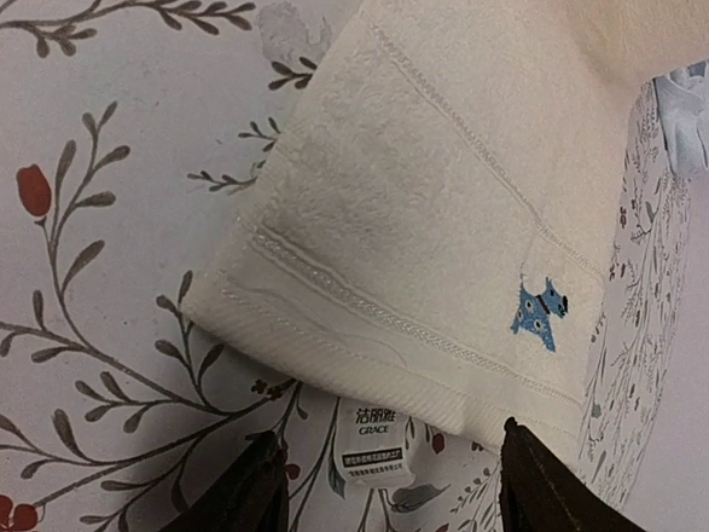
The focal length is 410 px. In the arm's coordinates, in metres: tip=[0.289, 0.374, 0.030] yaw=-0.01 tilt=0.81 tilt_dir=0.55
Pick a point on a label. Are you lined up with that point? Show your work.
Label: at (371, 456)
Where the gripper would land, going straight down: (338, 417)
Gap right in the image ≈ 0.009 m
Gap up in the image ≈ -0.016 m
Image right, in the arm's axes = (cos(yaw), sin(yaw)) = (cos(-0.01), sin(-0.01)) = (1.000, -0.010)
Image up, in the arm's axes = (-sin(yaw), cos(yaw)) = (0.010, 1.000)
Move = gap right × image right + gap up × image up = 0.009 × (1.000, -0.010) + (-0.016) × (0.010, 1.000) = (0.009, -0.016) m
Goal = tip + move = (0.289, 0.374) + (0.009, -0.016) = (0.298, 0.358) m
Length of the move = √(0.009² + (-0.016)²) = 0.018 m
Lined up (within 0.02 m)? 0.018 < 0.02, so yes
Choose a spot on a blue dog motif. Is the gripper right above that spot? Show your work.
Blue dog motif: at (533, 317)
Where the gripper would land, going straight down: (338, 417)
Gap right in the image ≈ 0.098 m
Gap up in the image ≈ 0.014 m
Image right, in the arm's axes = (cos(yaw), sin(yaw)) = (cos(-0.01), sin(-0.01)) = (1.000, -0.010)
Image up, in the arm's axes = (-sin(yaw), cos(yaw)) = (0.010, 1.000)
Move = gap right × image right + gap up × image up = 0.098 × (1.000, -0.010) + 0.014 × (0.010, 1.000) = (0.098, 0.013) m
Goal = tip + move = (0.289, 0.374) + (0.098, 0.013) = (0.387, 0.387) m
Length of the move = √(0.098² + 0.013²) = 0.099 m
Lined up (within 0.02 m)? 0.099 ≥ 0.02, so no
